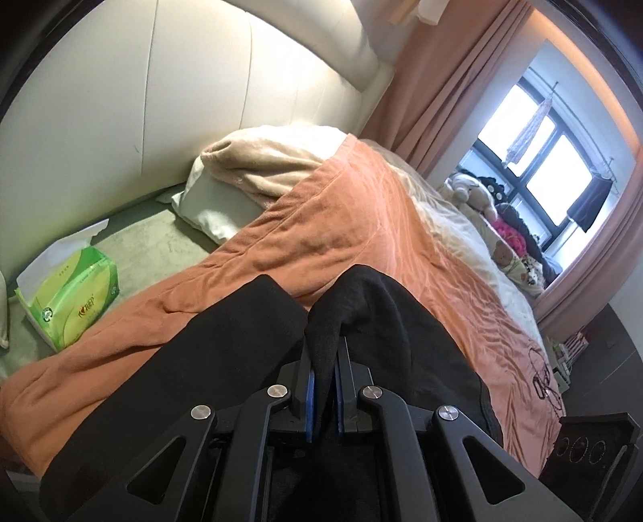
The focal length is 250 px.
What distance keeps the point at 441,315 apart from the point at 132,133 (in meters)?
0.672

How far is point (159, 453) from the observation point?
0.042 m

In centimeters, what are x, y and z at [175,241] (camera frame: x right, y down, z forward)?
(-23.8, -6.0, 34.9)

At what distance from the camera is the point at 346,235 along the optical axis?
1.170 feet

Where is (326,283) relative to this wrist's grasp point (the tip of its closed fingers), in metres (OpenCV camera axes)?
(0.006, -0.028, 0.212)

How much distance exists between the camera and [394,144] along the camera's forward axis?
1.232 m

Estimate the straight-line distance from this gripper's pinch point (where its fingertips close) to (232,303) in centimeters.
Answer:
10.6

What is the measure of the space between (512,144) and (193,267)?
6.716 ft

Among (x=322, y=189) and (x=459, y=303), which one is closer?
(x=322, y=189)

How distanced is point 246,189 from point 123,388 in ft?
0.995

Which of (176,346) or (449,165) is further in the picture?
(449,165)

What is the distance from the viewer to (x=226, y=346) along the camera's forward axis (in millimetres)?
175

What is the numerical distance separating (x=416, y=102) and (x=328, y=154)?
109.5 cm

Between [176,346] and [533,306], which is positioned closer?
[176,346]

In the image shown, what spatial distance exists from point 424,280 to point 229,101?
0.600m

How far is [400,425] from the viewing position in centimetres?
6.0

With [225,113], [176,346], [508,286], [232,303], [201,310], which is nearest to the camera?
[176,346]

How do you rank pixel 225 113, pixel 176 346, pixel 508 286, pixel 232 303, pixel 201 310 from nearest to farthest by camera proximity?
1. pixel 176 346
2. pixel 232 303
3. pixel 201 310
4. pixel 225 113
5. pixel 508 286

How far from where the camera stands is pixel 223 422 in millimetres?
64

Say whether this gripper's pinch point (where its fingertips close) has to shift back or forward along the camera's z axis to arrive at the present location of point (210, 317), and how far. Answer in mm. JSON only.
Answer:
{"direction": "forward", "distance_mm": 54}

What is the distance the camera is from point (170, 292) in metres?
0.264

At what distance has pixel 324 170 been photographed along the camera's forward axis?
35.6 centimetres

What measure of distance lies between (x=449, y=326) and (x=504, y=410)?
29.7 centimetres

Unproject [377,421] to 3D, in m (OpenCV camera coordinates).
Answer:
(0.017, 0.044, 0.067)

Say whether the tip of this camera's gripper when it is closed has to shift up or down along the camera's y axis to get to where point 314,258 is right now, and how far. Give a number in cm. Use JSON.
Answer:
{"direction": "up", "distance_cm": 6.2}

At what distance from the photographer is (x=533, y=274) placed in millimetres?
1353

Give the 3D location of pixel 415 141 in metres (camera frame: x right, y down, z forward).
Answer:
(0.521, -0.762, 1.159)
